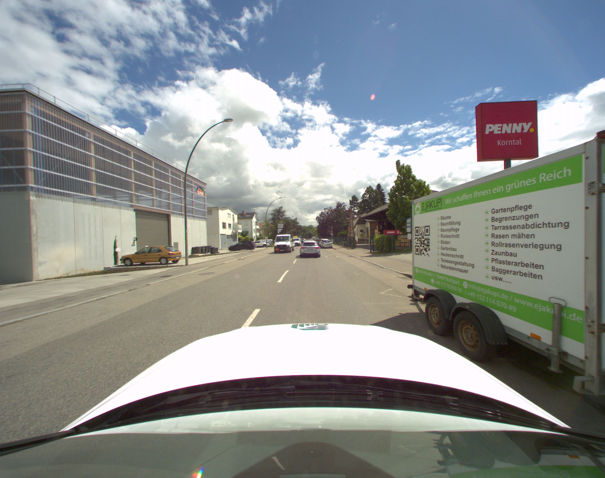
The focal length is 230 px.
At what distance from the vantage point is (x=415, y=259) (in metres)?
4.64

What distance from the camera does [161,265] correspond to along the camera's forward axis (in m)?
15.9

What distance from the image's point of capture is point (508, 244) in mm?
2525

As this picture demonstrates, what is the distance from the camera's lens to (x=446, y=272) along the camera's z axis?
12.0ft

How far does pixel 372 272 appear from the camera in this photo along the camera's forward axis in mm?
10479

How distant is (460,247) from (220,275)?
376 inches

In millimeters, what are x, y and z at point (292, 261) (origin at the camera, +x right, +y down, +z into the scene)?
(-1027, 1677, 16389)

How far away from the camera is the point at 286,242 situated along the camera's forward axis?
2753 cm

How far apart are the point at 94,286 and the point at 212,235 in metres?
43.6

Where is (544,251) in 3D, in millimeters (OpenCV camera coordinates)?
(2269, 132, 2160)

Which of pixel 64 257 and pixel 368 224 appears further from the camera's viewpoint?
pixel 368 224

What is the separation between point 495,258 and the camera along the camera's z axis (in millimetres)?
2694

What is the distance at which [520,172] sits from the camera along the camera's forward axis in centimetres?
239

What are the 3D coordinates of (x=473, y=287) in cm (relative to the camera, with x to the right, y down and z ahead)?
(226, 67, 307)

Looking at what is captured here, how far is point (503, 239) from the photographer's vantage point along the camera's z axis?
2590 mm

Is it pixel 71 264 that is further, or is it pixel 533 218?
pixel 71 264

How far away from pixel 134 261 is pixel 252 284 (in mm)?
13499

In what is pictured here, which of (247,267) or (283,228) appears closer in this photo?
(247,267)

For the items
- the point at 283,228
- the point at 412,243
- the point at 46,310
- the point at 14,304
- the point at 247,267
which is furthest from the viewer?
the point at 283,228

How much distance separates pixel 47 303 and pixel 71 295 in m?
1.16

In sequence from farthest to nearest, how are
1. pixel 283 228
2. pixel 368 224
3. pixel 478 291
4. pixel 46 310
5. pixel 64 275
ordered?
pixel 283 228, pixel 368 224, pixel 64 275, pixel 46 310, pixel 478 291

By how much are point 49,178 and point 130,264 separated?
8317mm

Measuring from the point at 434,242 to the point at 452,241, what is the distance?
1.58ft
